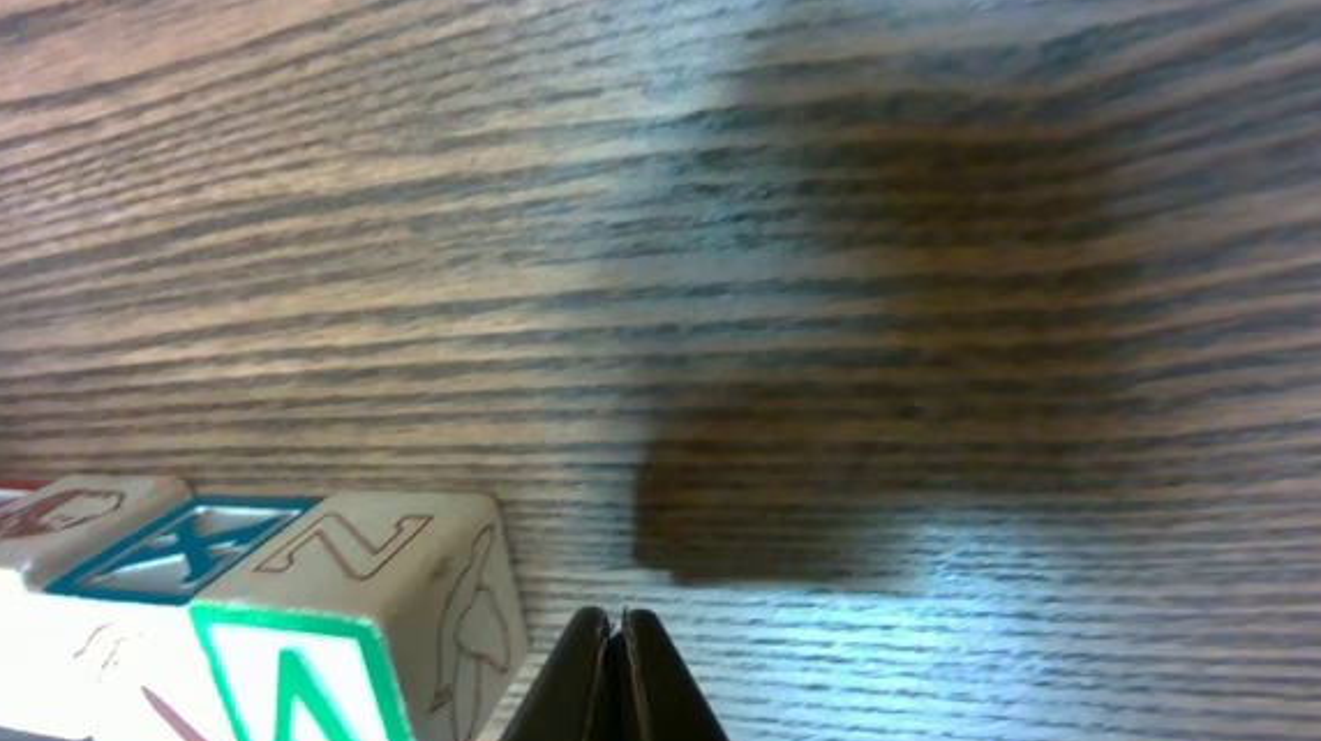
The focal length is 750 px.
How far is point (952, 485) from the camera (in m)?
0.089
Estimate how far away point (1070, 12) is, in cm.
7.1
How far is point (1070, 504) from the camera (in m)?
0.085
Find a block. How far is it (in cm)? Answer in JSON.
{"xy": [359, 619], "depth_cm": 8.6}
